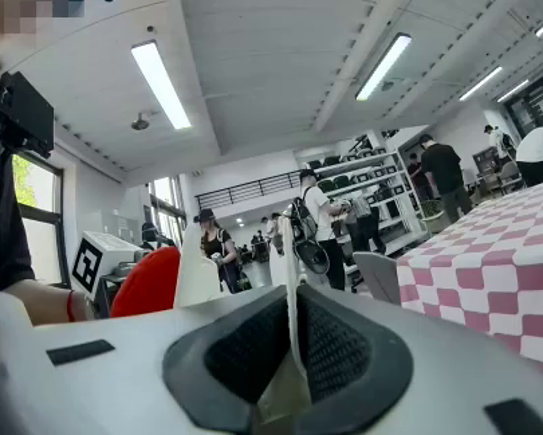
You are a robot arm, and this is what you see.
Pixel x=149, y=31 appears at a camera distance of 1.2 m.
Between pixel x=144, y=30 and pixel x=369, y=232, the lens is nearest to pixel x=144, y=30.
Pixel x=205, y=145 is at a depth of 3.6 m.
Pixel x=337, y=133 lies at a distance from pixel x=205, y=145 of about 2.8 m.
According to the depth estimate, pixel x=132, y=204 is 4.0 m from the camera.
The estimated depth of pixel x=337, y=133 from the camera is 4.1 m.
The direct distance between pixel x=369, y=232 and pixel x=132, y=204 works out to 4.5 m.
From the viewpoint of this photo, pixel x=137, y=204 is 4.2 m away.
